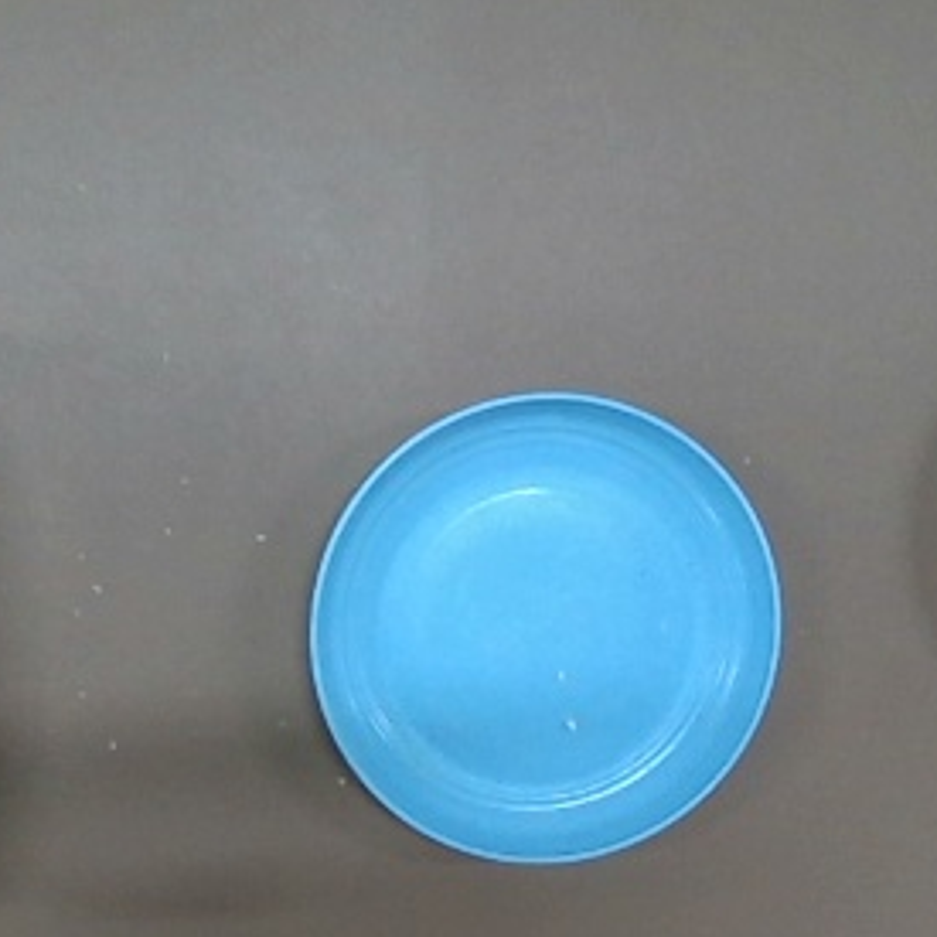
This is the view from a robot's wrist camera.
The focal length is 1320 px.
Estimate the distance from the camera to the blue plate.
(a) 0.265 meters
(b) 0.567 meters
(c) 1.216 meters
b
Find the true width of the blue plate.
(a) 0.125 meters
(b) 0.198 meters
(c) 0.079 meters
b
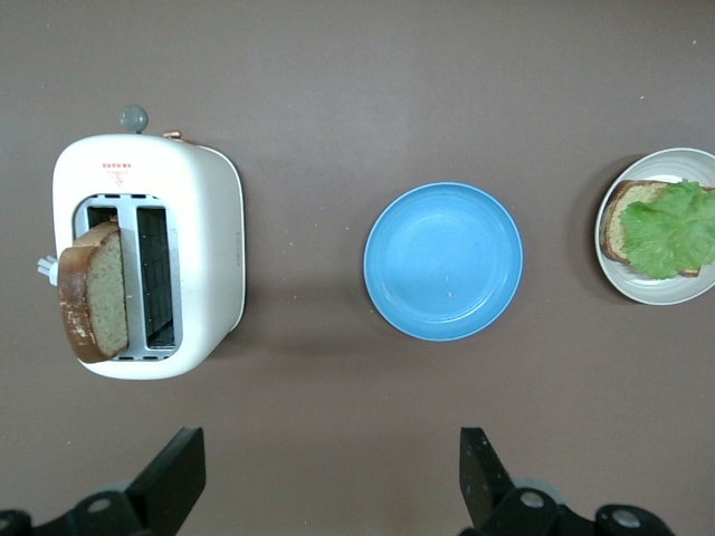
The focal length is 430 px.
Estimate the distance from the camera to the blue plate.
(a) 0.549 meters
(b) 1.091 meters
a
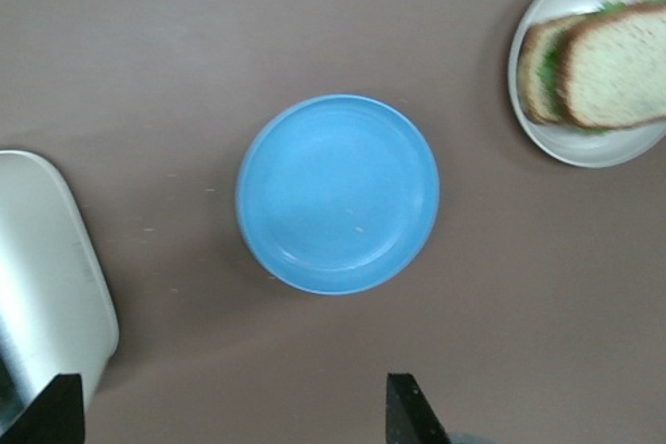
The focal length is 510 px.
Estimate the distance from the camera to the blue plate.
(a) 1.316 meters
(b) 0.825 meters
(c) 0.517 meters
c
